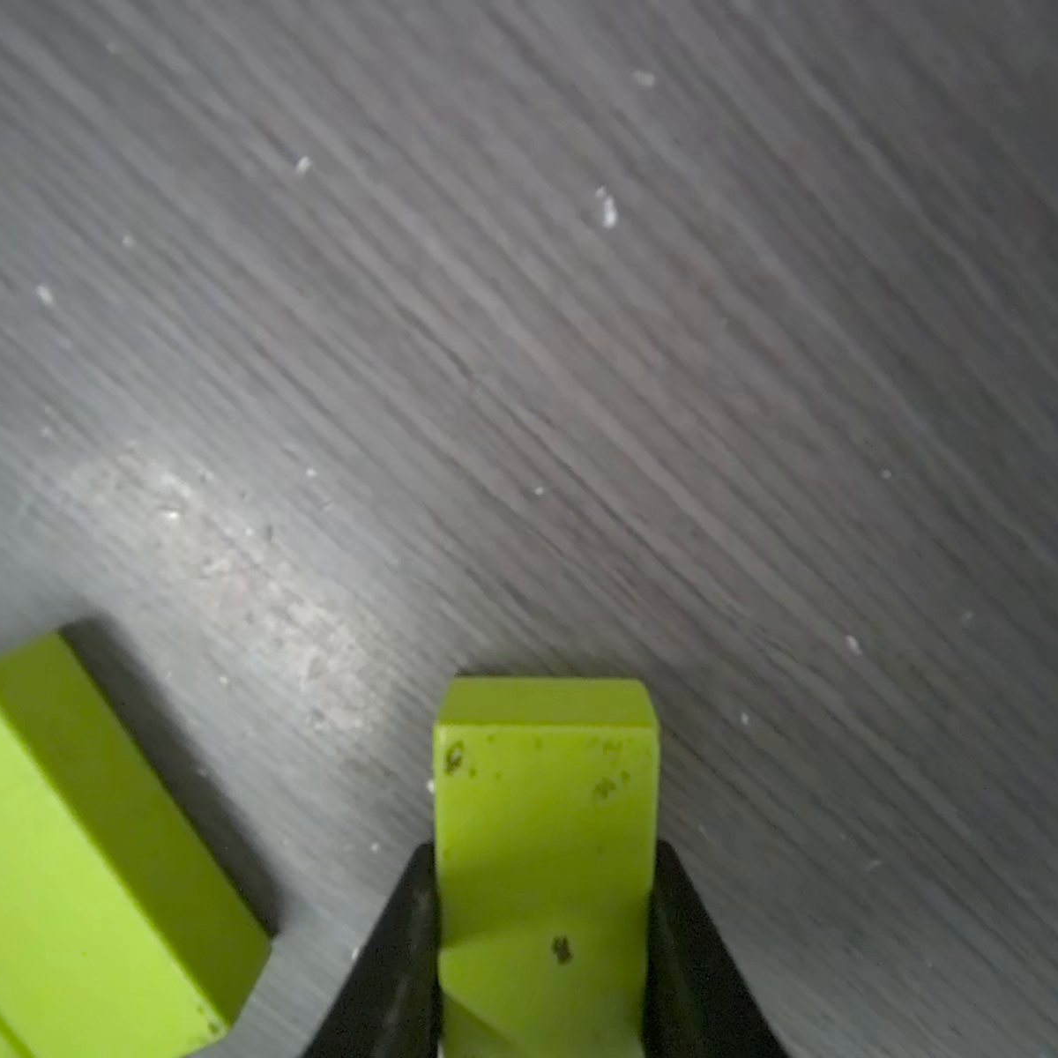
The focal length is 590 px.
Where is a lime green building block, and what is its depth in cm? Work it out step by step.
Location: (547, 778)
Edges: (435, 867), (654, 867)
Span in the image = 654 - 435 = 219 px
Real span ≈ 2.9 cm
Distance = focal length · real span / span in the image = 590 · 2.9 / 219 = 7.8 cm
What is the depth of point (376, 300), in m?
0.077
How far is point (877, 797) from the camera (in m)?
0.090
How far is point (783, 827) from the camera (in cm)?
9.1
